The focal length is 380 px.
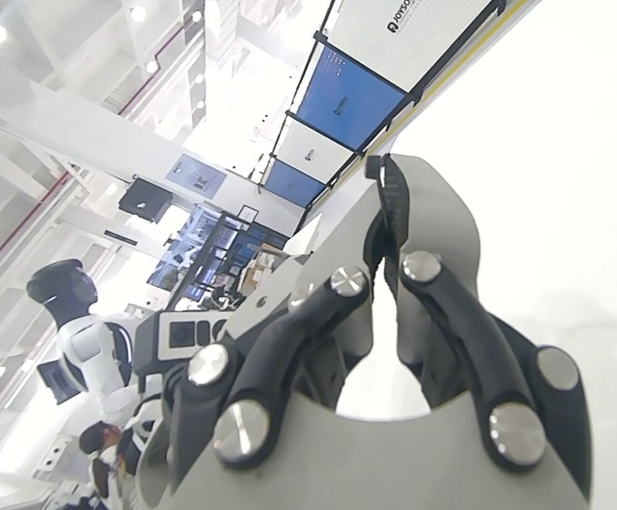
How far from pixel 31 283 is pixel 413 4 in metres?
2.540

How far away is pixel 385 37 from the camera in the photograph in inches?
96.96

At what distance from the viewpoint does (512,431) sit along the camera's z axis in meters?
0.061

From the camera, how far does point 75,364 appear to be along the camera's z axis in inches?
58.50

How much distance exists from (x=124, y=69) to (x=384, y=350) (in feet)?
24.538

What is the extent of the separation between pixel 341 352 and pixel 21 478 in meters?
8.334

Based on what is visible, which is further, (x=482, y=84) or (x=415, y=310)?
(x=482, y=84)

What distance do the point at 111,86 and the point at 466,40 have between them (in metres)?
6.125

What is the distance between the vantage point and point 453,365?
8.0 centimetres

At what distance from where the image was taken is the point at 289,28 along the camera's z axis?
6.203 meters

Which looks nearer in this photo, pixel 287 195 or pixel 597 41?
pixel 597 41

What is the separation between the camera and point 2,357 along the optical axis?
23.365ft

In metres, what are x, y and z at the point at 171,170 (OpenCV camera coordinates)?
(-1.786, -1.219, 5.328)

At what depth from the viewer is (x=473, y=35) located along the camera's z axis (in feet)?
6.973

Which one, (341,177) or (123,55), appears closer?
(341,177)

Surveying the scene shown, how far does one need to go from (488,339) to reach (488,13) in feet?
8.903

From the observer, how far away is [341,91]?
10.544 feet

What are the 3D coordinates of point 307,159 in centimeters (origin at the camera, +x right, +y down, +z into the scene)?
(4.7, -121.1, 443.2)

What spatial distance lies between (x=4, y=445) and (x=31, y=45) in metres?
5.723

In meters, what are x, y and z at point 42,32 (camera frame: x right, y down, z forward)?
(-3.448, -2.985, 5.163)

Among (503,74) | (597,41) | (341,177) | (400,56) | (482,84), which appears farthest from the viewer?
(341,177)

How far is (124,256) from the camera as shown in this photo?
6.483m

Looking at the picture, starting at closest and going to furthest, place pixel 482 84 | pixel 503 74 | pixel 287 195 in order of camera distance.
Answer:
pixel 503 74, pixel 482 84, pixel 287 195
